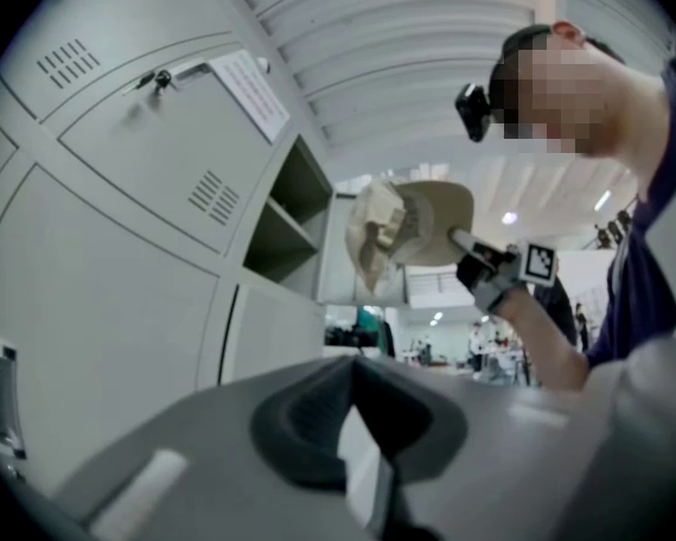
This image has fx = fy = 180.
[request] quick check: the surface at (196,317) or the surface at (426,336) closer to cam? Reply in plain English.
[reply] The surface at (196,317) is the nearer one.
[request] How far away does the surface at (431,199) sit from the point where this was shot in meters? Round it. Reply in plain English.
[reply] About 0.27 m from the camera.
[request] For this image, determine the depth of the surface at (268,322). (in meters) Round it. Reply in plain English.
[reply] 0.28 m from the camera.
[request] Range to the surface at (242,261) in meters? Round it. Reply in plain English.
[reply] Looks like 0.27 m.
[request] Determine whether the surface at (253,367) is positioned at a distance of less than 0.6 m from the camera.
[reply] Yep.
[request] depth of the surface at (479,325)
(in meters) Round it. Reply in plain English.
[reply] 3.61 m, roughly.
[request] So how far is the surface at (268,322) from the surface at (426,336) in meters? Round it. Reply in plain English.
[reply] Roughly 6.19 m in a straight line.
